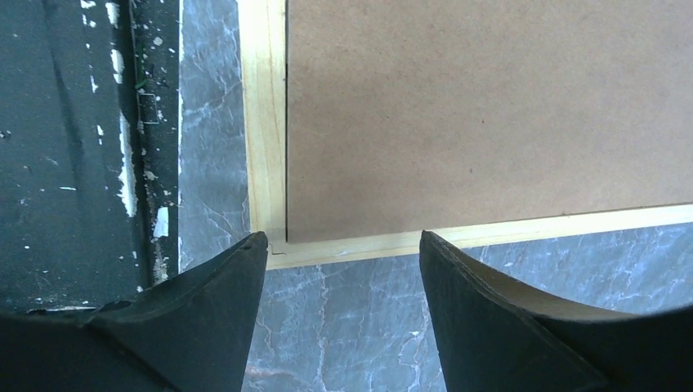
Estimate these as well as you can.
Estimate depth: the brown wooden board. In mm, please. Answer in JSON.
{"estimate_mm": 157}
